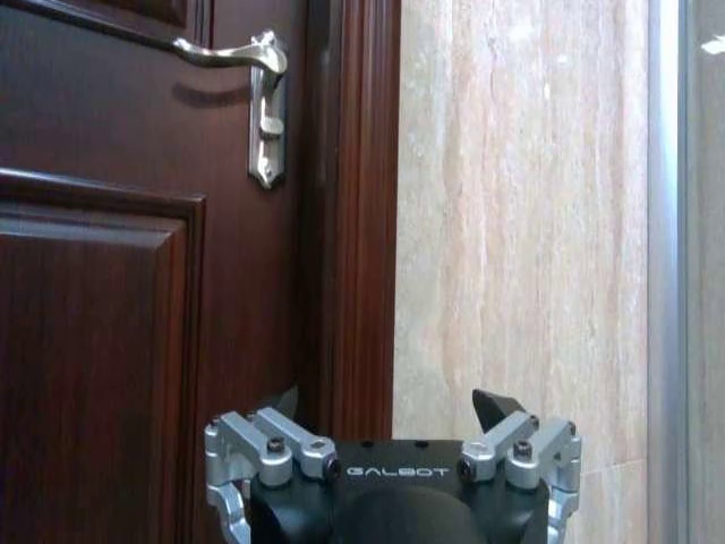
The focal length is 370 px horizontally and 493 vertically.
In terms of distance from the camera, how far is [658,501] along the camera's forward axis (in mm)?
569

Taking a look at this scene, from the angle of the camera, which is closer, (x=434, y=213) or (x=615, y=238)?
(x=434, y=213)

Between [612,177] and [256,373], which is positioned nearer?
[256,373]

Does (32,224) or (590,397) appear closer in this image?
(32,224)

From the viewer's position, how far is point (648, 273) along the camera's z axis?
0.600 meters

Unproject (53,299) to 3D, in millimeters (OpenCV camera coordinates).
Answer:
(-324, 20, 375)

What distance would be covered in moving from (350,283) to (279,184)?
0.154 meters

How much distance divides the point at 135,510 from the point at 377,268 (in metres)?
0.334

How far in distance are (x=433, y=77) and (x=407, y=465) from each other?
39.6 cm

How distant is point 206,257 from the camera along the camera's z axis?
16.95 inches

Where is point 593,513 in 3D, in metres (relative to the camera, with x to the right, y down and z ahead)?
(0.332, 0.265, 0.534)

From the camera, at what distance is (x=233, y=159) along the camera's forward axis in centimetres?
44.4

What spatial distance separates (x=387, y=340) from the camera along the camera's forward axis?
15.26 inches

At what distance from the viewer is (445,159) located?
0.447 metres

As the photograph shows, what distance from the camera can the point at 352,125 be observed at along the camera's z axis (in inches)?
15.23

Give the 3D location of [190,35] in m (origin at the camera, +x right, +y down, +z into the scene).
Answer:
(-0.209, -0.211, 0.429)

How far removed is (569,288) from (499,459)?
464 mm

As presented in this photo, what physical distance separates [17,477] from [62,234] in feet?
0.612

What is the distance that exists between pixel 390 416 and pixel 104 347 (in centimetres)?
31.1

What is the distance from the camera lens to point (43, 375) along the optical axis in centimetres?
37.0

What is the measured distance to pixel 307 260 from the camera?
0.436 meters
